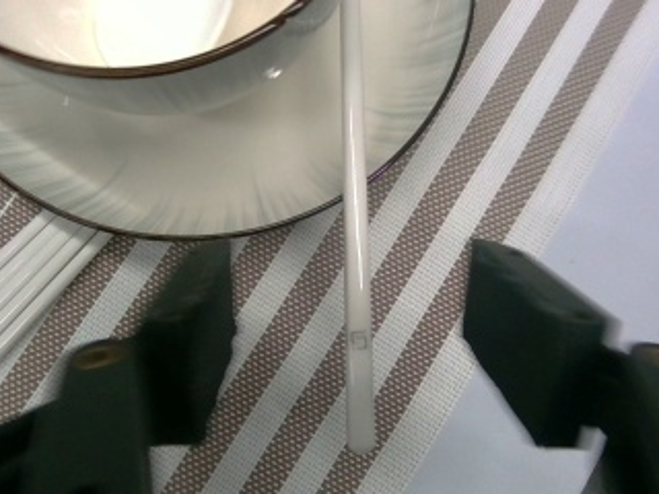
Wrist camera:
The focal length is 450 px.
The camera sees the white chopstick at pixel (353, 235) at a depth of 4 in.
The image puts pixel (513, 464) at a depth of 6 in.
In camera coordinates, pixel (472, 48) has a depth of 7 in.
The saucer at pixel (186, 173) is at a depth of 6 in.
The camera's distance to pixel (40, 264) is greater than its distance to pixel (519, 313) by 3 in.
In camera coordinates, pixel (449, 464) has a depth of 6 in.
Pixel (180, 340) has a depth from the camera of 3 in.
